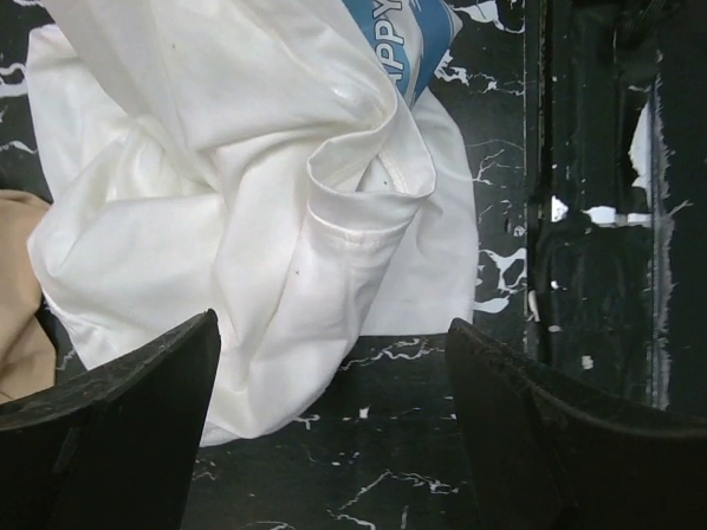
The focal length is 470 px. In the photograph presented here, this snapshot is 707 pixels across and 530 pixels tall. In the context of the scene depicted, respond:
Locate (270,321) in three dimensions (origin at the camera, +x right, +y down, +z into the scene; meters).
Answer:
(-0.036, 0.025, 0.201)

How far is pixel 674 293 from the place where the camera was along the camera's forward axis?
28.5cm

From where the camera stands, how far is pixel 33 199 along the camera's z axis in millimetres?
259

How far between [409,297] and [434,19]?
13.6 centimetres

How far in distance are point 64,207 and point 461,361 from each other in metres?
0.20

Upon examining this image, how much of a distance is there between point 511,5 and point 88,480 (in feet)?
1.06

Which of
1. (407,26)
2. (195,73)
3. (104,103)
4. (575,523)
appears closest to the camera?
(575,523)

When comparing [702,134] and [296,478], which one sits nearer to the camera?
[296,478]

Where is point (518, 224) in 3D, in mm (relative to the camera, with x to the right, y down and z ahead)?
(99, -24, 283)

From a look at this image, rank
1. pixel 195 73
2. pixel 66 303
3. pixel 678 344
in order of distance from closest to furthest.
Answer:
pixel 195 73 < pixel 66 303 < pixel 678 344

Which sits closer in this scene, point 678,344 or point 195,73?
point 195,73

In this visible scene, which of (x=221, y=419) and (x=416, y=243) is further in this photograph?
(x=416, y=243)

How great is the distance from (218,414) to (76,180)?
0.13m

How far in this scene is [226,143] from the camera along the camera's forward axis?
0.579 ft

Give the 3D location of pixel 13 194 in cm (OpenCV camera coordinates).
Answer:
(-19.2, -4.0, 25.3)

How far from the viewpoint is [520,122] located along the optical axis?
285mm

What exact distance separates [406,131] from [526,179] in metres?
0.14

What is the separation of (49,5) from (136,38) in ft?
0.11

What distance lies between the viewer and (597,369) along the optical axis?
284 mm

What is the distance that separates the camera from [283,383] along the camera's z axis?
210mm

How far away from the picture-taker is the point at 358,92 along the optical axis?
165mm

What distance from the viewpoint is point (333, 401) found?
0.27 m

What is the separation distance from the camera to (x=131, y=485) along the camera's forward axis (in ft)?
0.28
